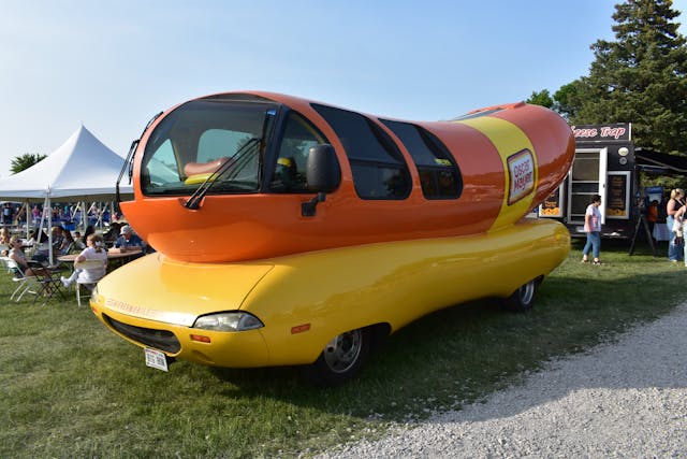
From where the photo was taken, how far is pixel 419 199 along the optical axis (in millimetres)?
4918

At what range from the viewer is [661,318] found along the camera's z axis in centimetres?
635

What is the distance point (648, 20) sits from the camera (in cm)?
3089

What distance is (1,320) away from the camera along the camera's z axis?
6.66m

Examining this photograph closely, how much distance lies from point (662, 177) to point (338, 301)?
3106 centimetres

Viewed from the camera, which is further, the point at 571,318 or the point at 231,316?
the point at 571,318

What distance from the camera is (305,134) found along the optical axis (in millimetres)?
4008

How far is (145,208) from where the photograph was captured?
4066 millimetres

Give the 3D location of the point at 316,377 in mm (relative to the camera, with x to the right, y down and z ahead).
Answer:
(-218, 1181, 3910)

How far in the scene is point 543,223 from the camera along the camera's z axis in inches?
280

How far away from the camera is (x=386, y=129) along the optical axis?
491 centimetres

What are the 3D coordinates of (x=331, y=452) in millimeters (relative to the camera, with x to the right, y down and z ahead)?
(-79, 1421, 3137)

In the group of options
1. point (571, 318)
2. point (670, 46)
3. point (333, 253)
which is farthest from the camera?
point (670, 46)

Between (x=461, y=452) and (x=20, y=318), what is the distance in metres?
6.32

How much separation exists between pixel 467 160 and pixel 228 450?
399 centimetres

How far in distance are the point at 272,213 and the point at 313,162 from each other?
49 centimetres

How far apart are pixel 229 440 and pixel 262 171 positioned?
6.19 ft

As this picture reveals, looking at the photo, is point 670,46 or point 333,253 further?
point 670,46

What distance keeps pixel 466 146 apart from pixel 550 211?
7590 millimetres

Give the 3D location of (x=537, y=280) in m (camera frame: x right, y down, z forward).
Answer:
(2.75, 0.72, 6.96)

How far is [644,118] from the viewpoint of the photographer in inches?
1118

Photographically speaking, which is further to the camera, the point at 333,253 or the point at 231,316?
the point at 333,253

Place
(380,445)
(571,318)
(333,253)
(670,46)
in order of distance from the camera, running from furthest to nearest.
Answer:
(670,46) → (571,318) → (333,253) → (380,445)
